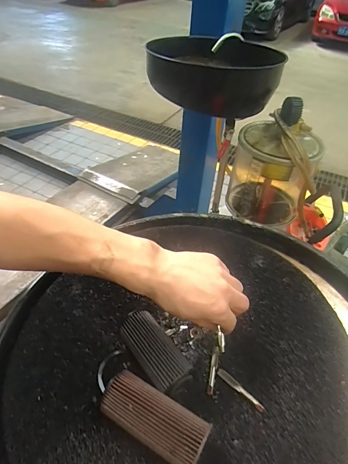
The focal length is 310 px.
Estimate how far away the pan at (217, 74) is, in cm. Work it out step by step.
Edge pixels: (145, 49), (278, 85)
Actual span across the view ≈ 42.6 cm
Span in the image = √((278 - 145)² + (85 - 49)²) = 138 px
Depth = focal length · actual span / span in the image = 310 · 42.6 / 138 = 95.7 cm
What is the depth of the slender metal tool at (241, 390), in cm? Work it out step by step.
Edge pixels: (218, 369), (263, 411)
Actual span across the view ≈ 7.8 cm
Span in the image = √((263 - 218)² + (411 - 369)²) = 62 px
Depth = focal length · actual span / span in the image = 310 · 7.8 / 62 = 39.0 cm
